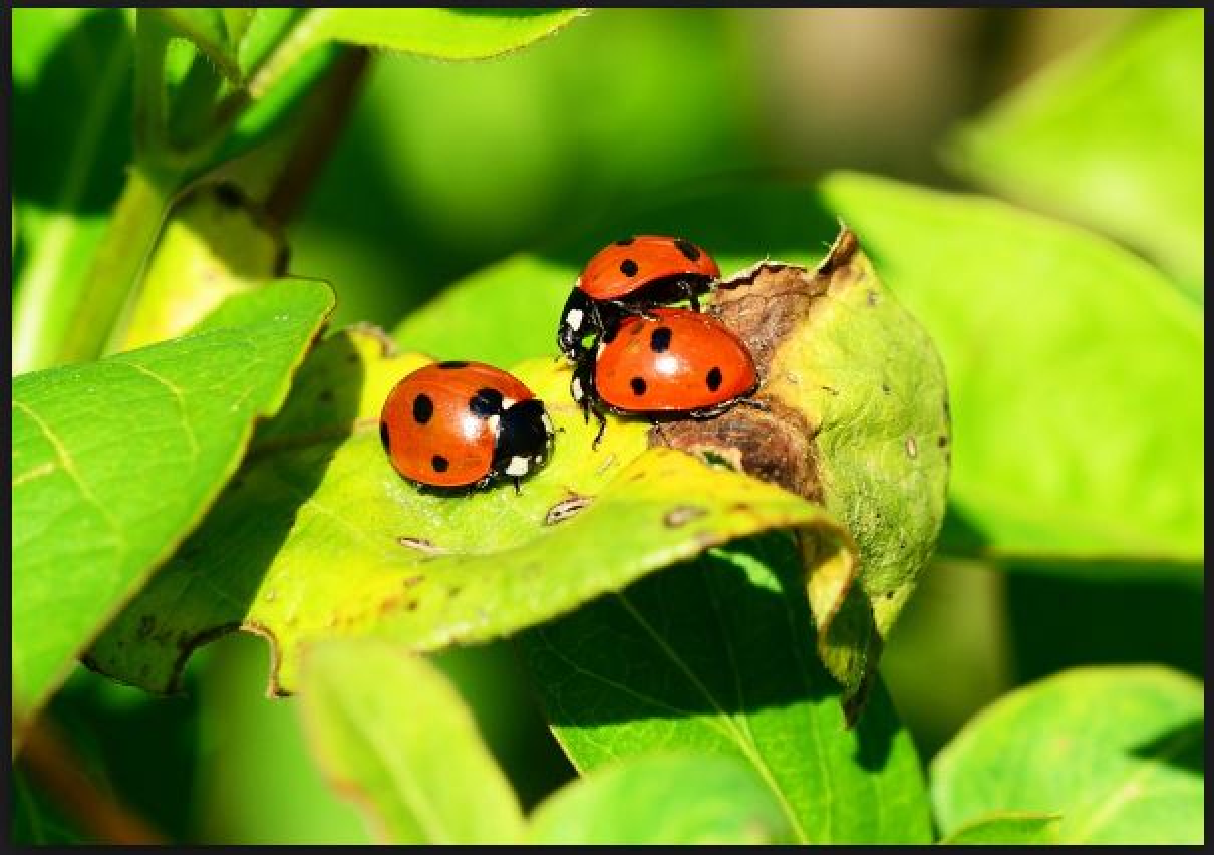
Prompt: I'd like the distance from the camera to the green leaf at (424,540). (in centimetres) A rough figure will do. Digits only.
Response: 9

